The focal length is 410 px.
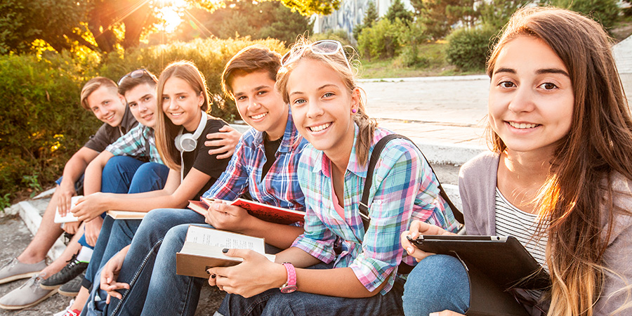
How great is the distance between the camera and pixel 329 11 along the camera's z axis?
1024cm

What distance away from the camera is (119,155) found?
11.3 feet

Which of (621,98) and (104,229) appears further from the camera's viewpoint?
(104,229)

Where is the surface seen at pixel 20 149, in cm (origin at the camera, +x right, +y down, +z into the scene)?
(-375, -10, 526)

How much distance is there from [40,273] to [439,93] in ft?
27.5

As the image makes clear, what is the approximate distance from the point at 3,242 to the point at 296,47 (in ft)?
13.3

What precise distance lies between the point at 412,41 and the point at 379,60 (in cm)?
215

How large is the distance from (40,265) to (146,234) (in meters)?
1.88

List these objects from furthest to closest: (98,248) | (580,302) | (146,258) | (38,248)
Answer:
(38,248), (98,248), (146,258), (580,302)

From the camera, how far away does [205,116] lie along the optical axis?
3.01 metres

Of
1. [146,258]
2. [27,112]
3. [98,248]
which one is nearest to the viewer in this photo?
[146,258]

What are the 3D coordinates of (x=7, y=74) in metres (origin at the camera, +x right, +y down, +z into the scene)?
(-3.77, -1.02, 5.05)

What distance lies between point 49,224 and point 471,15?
21.1 meters

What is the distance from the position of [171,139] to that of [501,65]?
234 centimetres

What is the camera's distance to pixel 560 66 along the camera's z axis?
1.28 metres

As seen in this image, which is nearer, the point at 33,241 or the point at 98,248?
the point at 98,248

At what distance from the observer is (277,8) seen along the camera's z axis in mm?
27594

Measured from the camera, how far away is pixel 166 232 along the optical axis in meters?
2.30

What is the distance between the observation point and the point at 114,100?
387 cm

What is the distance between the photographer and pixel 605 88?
4.17 feet

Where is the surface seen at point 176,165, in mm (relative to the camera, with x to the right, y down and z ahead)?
(-1006, 53, 2988)

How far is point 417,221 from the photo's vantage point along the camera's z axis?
5.03ft

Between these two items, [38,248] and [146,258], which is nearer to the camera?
[146,258]
